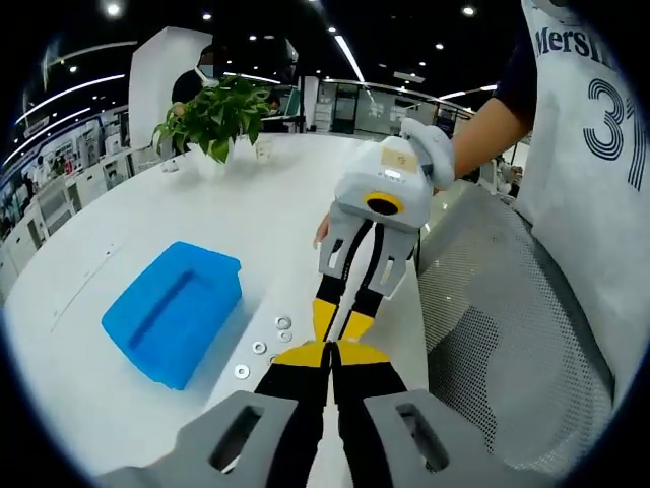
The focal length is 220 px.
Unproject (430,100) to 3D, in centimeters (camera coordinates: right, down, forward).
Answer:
(266.4, -370.0, 404.4)

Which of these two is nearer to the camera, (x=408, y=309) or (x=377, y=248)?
(x=377, y=248)

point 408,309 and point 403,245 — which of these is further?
point 408,309

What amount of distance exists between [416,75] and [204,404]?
233.54 inches

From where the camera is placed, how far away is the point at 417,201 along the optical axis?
130mm

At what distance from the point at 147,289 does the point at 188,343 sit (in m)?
0.12

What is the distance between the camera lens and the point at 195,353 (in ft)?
0.55

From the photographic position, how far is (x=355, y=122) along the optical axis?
15.514 feet

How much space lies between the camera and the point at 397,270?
179 millimetres

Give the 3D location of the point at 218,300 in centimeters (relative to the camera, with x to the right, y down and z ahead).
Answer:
(-11.6, 6.0, 20.5)

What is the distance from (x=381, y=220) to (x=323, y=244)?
5.5cm

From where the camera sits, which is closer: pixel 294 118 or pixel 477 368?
pixel 477 368

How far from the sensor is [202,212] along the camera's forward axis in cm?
42.6

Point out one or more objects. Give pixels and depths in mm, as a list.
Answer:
- potted plant (219, 116): 444 mm

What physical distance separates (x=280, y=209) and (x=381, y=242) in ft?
1.04

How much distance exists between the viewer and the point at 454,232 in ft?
0.98

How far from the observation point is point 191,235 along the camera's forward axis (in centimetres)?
35.4

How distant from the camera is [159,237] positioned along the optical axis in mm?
338
